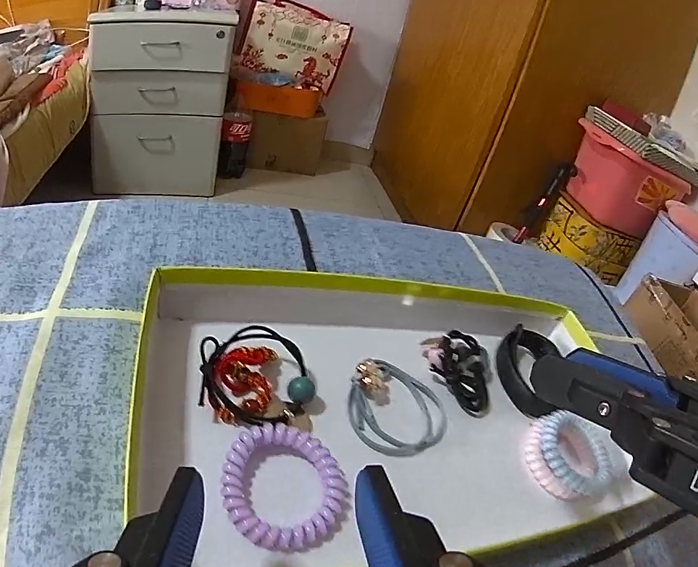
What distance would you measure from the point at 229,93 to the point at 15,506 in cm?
144.9

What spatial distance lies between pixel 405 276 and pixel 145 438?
0.687ft

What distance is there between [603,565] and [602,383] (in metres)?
0.122

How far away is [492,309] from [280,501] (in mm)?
185

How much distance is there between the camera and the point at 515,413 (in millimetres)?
242

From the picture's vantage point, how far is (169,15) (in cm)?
94.4

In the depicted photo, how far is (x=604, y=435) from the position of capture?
0.247 m

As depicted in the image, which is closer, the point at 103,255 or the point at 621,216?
the point at 103,255

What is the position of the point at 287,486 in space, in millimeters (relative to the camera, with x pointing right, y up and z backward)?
(-24, -83, -169)

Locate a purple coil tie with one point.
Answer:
[282, 500]

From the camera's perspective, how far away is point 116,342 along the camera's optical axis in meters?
0.202

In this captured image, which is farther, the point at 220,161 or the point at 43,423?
the point at 220,161

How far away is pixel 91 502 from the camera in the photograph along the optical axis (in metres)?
0.136

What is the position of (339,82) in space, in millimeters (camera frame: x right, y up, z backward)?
(-12, 790, -1628)

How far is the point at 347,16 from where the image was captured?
57.49 inches

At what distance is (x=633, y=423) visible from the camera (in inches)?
4.78

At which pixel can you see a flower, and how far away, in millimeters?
(393, 409), 218 millimeters

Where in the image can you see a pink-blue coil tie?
[565,454]

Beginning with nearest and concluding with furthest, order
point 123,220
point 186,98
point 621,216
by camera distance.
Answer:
point 123,220, point 621,216, point 186,98

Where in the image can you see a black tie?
[462,368]

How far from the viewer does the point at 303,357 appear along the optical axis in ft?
0.750

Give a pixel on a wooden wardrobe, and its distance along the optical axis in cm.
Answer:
[536, 46], 85.5 cm

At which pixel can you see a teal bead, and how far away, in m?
(301, 389), 0.197 m
